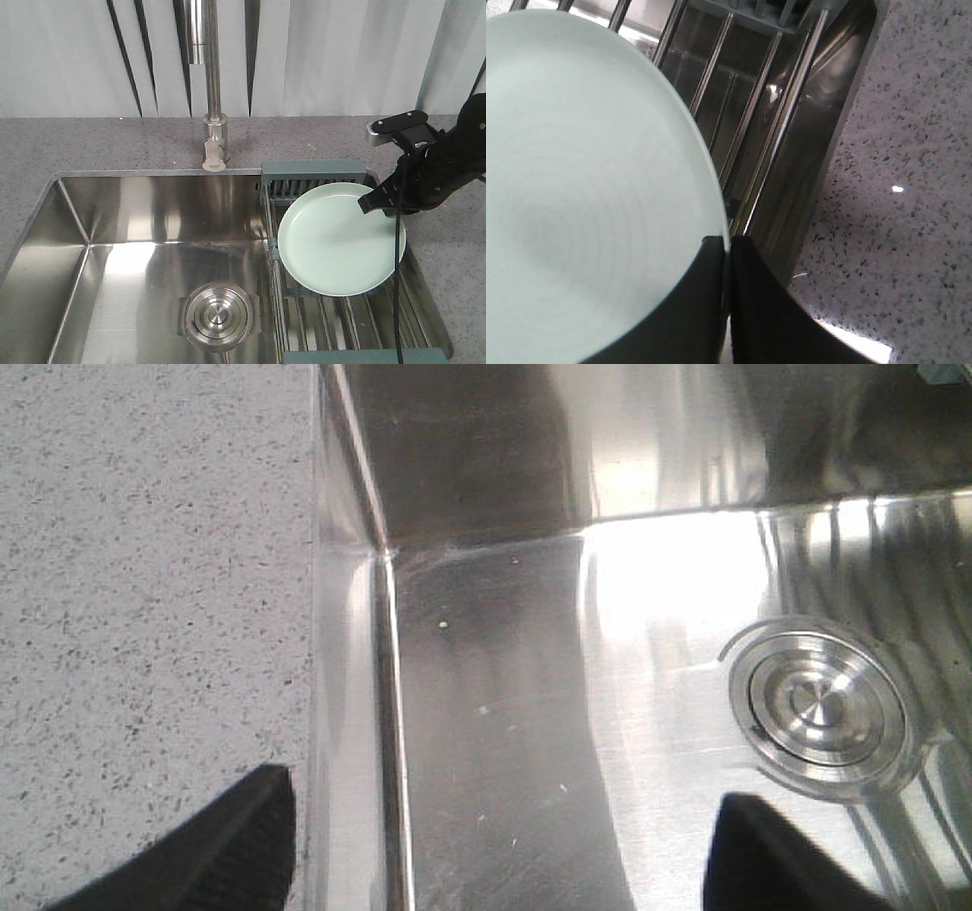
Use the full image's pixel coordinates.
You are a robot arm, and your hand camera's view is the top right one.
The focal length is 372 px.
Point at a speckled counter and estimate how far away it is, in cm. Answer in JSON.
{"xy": [896, 151], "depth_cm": 18.6}
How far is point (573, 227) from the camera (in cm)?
15.4
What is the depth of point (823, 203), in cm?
18.2
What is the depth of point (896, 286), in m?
0.181
